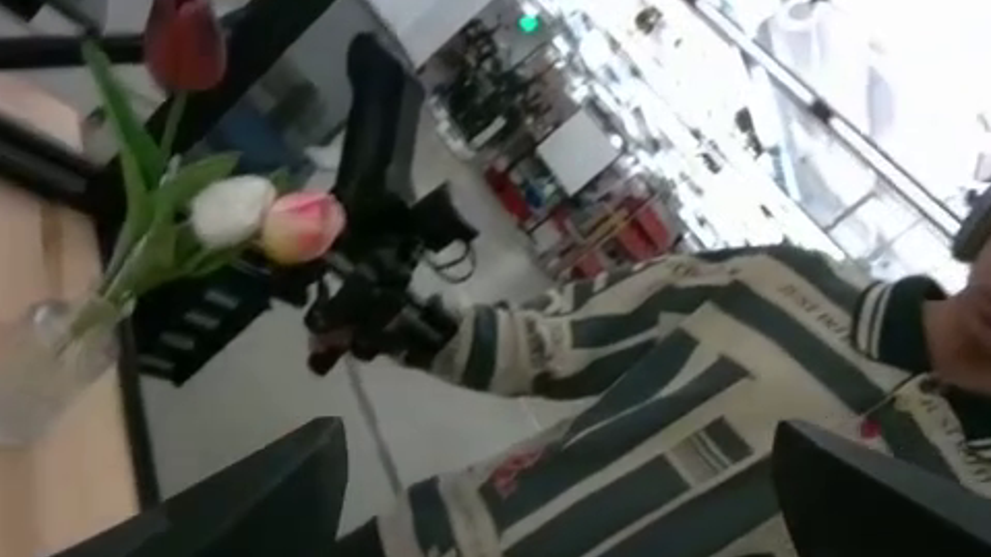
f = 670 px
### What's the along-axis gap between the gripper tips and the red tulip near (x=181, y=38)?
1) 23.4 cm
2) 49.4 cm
1)

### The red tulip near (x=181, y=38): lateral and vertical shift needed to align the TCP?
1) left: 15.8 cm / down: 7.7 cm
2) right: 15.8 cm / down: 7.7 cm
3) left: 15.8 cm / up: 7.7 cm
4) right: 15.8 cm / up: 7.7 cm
3)

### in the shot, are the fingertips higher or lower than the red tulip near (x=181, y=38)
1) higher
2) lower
2)

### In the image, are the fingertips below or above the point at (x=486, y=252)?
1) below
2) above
1)

